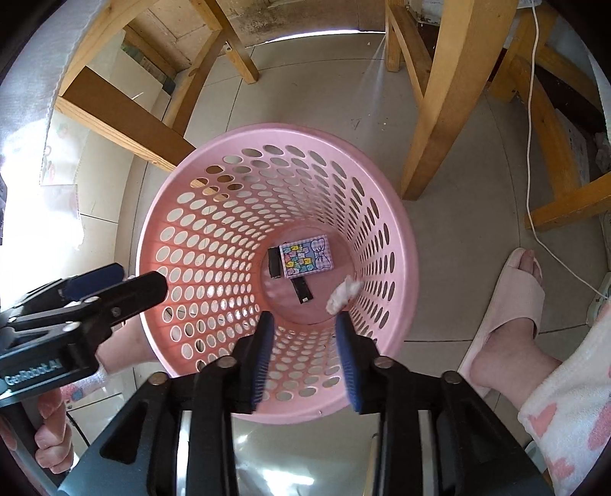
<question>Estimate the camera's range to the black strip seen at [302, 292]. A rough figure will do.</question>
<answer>37 cm</answer>
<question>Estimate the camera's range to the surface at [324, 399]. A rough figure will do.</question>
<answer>15 cm</answer>
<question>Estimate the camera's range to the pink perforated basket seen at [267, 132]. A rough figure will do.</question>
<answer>17 cm</answer>
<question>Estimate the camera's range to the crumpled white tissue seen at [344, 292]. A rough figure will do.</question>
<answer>34 cm</answer>
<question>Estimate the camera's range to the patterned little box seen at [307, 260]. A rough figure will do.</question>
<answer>35 cm</answer>
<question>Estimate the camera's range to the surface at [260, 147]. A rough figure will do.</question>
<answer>19 cm</answer>
